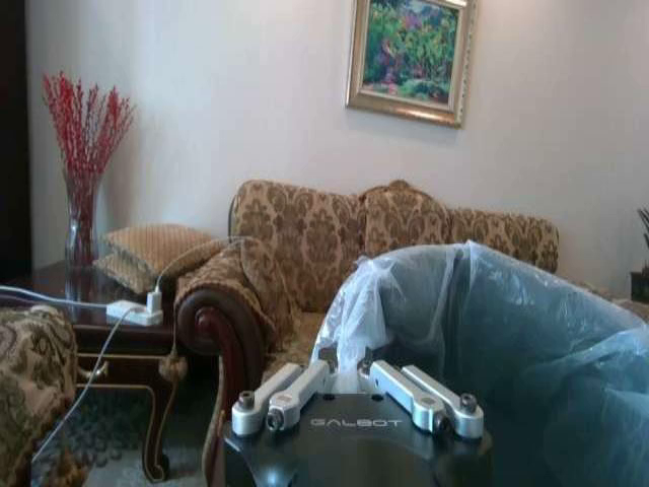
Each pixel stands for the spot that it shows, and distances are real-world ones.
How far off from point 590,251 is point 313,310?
2.156 metres

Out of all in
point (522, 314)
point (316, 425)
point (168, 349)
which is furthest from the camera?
point (168, 349)

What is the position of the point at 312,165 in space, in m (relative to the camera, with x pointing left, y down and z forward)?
(0.098, -0.368, 2.055)

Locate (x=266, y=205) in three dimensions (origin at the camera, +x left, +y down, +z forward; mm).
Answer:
(330, -155, 1742)

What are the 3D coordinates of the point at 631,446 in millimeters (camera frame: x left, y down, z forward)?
(-197, 99, 212)

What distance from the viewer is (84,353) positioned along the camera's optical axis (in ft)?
3.856

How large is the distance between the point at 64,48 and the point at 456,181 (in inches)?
94.44

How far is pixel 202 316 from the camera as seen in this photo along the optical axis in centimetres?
114.6

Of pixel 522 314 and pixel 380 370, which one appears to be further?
pixel 522 314

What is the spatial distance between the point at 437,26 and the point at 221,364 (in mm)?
1954

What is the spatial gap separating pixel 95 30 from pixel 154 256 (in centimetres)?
110.2

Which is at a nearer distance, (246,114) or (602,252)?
(246,114)

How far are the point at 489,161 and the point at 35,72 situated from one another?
8.991ft

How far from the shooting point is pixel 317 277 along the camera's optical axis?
1763mm

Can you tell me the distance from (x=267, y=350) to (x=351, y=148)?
46.54 inches

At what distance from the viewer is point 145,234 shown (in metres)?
1.559

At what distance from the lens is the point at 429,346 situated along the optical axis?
0.251 meters

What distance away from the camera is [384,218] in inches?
73.83

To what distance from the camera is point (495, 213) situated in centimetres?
202.9

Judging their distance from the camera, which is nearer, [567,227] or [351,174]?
[351,174]

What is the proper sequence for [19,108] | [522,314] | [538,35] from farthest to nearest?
1. [538,35]
2. [19,108]
3. [522,314]

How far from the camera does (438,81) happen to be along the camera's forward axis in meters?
2.124

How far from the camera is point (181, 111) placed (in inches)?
74.89
